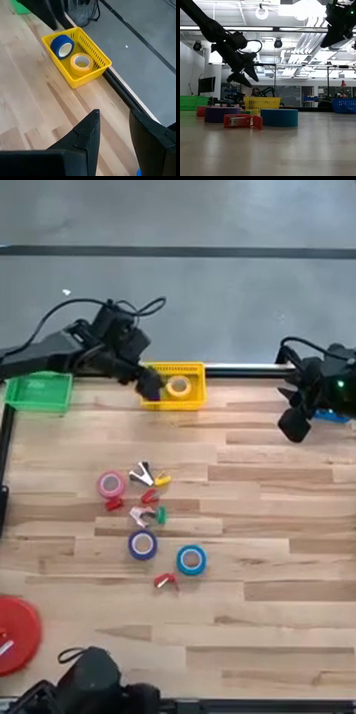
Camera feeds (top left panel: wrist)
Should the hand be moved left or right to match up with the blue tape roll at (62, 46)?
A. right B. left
B. left
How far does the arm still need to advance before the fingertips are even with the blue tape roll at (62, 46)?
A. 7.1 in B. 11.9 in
B. 11.9 in
